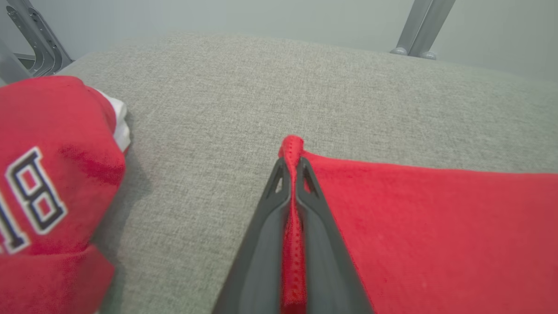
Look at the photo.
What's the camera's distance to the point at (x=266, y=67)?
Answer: 19.0 cm
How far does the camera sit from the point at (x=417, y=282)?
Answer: 8.5 cm
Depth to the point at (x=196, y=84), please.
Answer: 17.5 cm
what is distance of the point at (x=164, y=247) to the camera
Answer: 10.1 cm
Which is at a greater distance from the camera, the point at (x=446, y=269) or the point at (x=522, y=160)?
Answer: the point at (x=522, y=160)
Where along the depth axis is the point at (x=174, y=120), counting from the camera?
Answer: 14.9 cm
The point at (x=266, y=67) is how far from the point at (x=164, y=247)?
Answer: 15.2 cm
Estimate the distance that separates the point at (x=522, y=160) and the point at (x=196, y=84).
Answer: 22.4 cm
